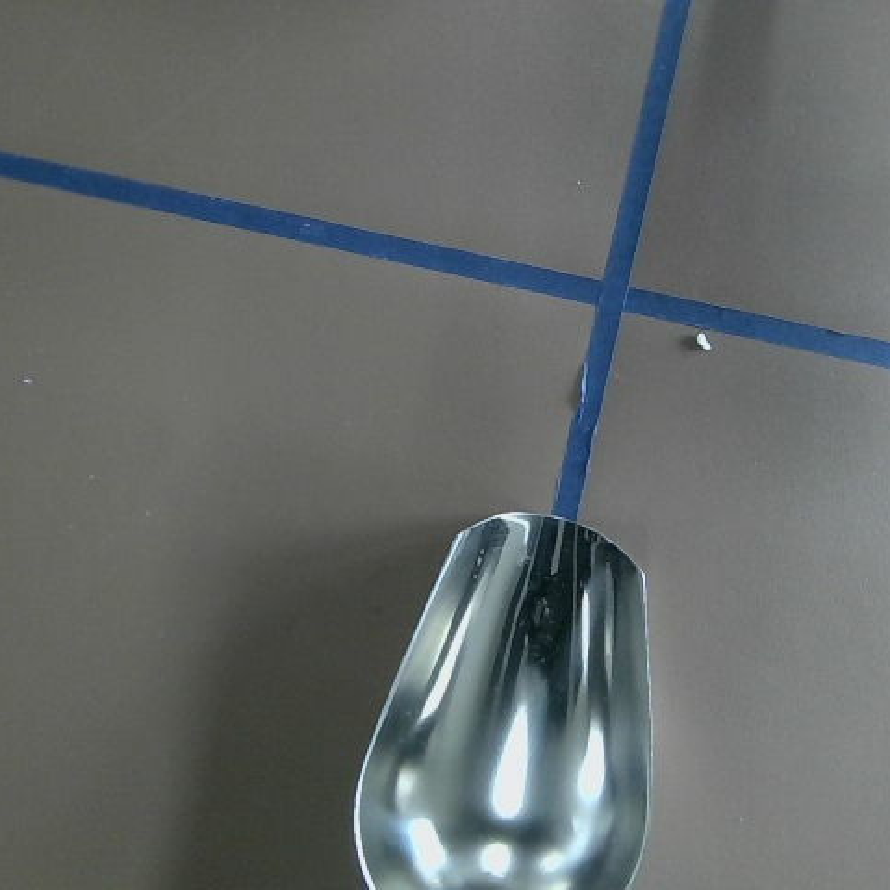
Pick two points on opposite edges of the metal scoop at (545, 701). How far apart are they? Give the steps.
Actual span ≈ 9.3 cm
Edges: (386, 701), (648, 701)
Span in the image = 648 - 386 = 262 px
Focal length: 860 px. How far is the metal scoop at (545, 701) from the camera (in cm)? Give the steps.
Depth = focal length × actual span / span in the image = 860 × 9.3 / 262 = 30.5 cm
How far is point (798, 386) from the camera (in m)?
0.335
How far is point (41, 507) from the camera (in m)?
0.329
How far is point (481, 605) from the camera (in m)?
0.309
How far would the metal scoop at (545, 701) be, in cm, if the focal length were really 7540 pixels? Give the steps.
Depth = focal length × actual span / span in the image = 7540 × 9.3 / 262 = 267.6 cm
